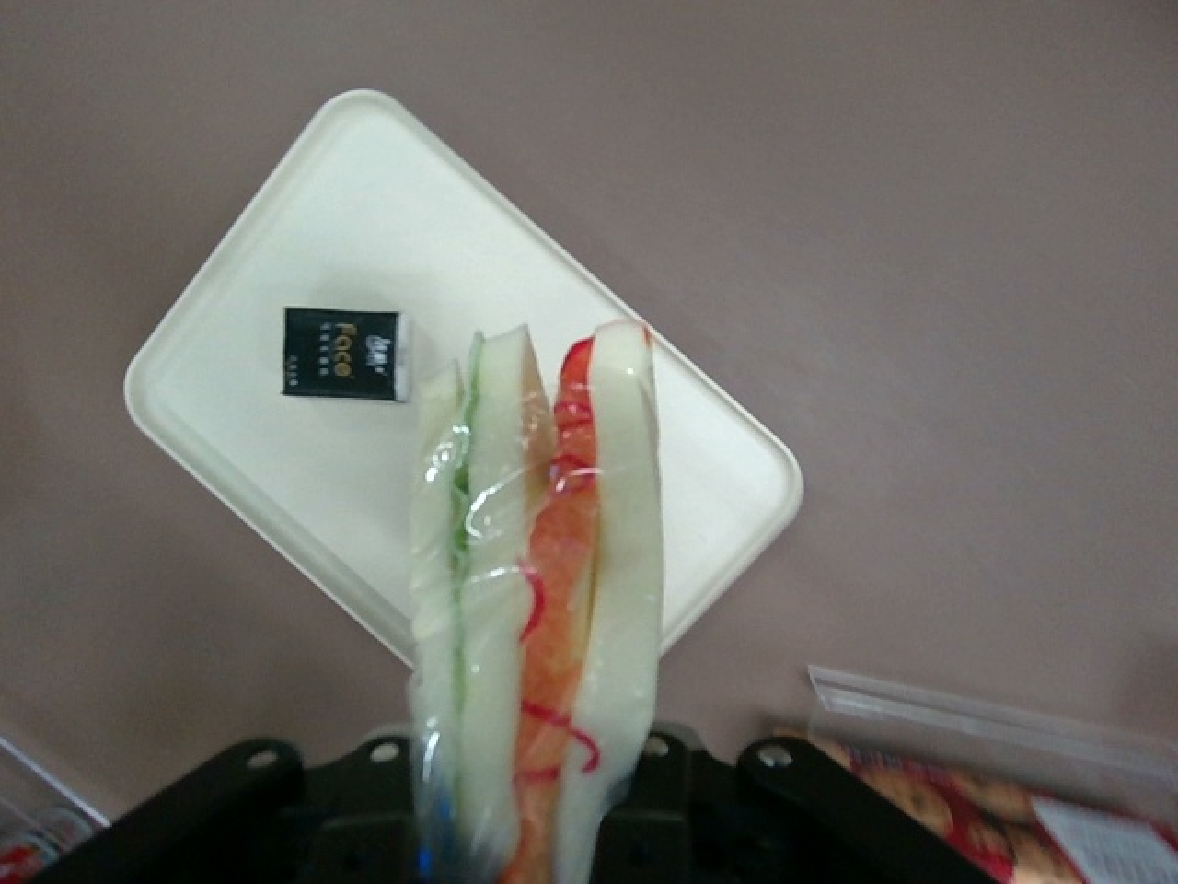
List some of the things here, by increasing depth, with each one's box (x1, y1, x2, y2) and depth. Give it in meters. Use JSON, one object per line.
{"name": "red food package", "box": [812, 740, 1178, 884], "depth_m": 0.370}
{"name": "small black box", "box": [282, 308, 409, 401], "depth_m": 0.425}
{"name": "clear plastic container", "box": [808, 667, 1178, 829], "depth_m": 0.445}
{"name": "white tray", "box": [125, 90, 803, 659], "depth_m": 0.445}

